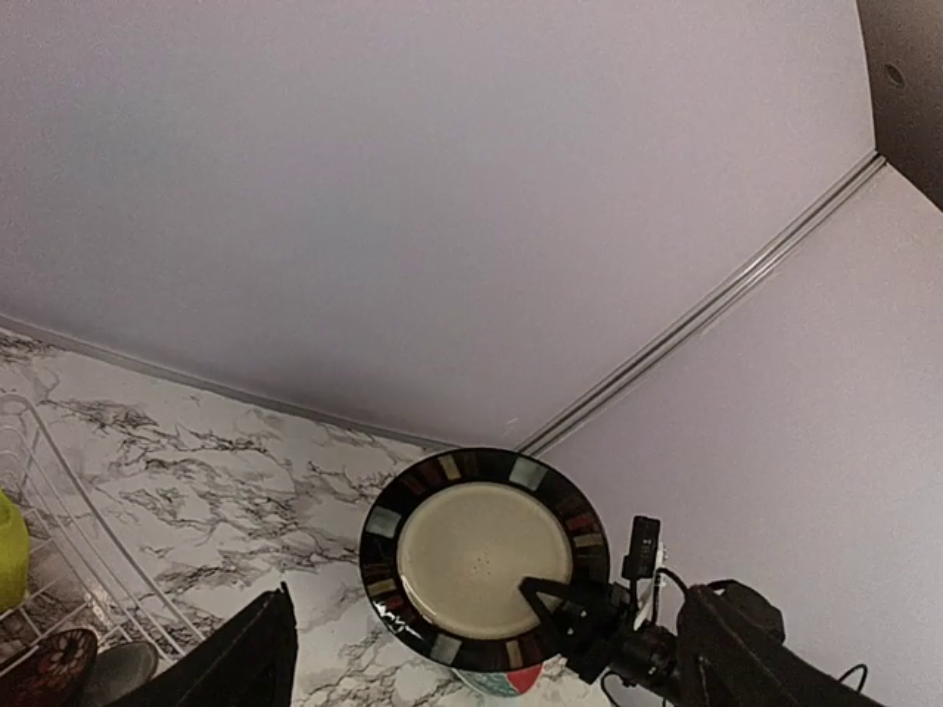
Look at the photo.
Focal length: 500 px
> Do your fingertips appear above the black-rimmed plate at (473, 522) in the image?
nope
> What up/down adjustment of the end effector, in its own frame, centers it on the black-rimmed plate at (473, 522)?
225 millimetres down
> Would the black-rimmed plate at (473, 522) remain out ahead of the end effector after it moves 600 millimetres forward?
nope
